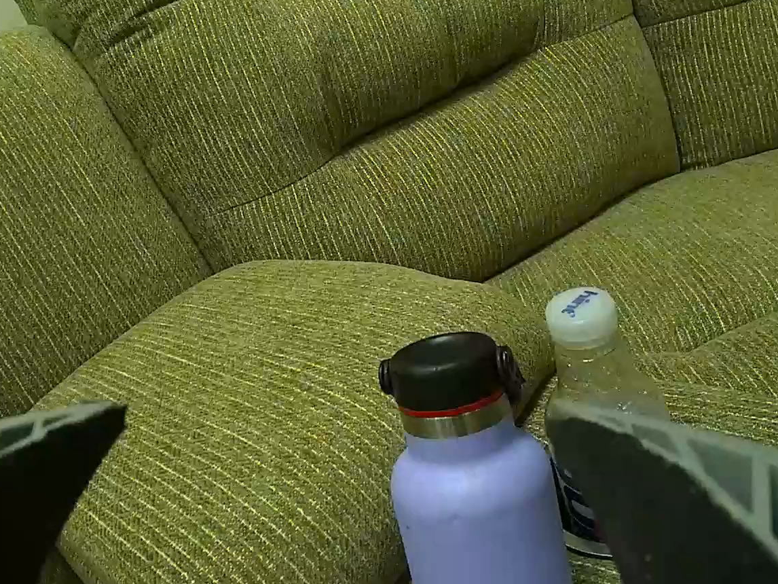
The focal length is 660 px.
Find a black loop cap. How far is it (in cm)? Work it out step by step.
Position in the image: (456, 370)
Endpoints: (442, 333), (457, 411)
Apparent size = √((457 - 442)² + (411 - 333)²) = 79 px
Real size ≈ 3.3 cm
Distance = focal length · real size / apparent size = 660 · 3.3 / 79 = 27.6 cm
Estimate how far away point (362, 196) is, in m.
0.734
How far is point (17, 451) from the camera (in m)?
0.083
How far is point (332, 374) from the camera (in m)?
0.416
